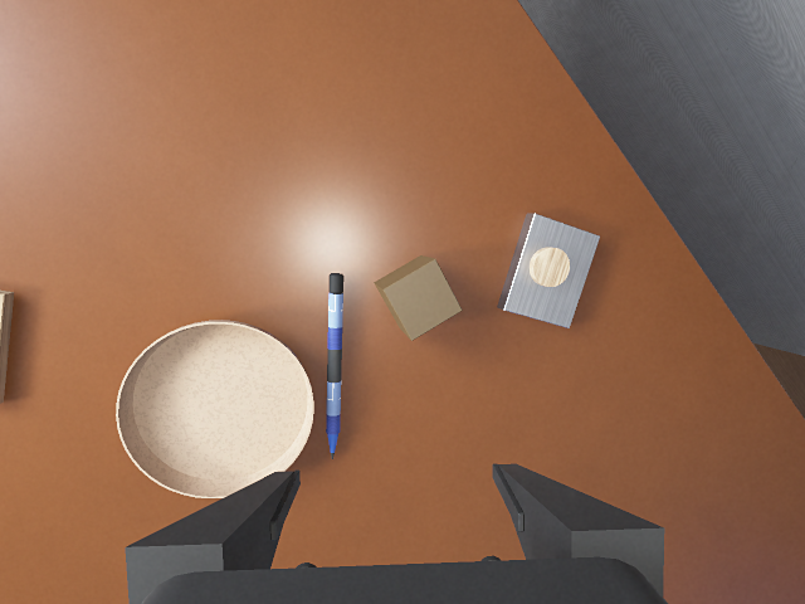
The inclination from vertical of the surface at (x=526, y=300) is 90°.
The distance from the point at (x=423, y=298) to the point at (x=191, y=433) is 166 millimetres.
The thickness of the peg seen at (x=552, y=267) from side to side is 26 millimetres.
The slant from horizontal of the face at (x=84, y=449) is 0°.
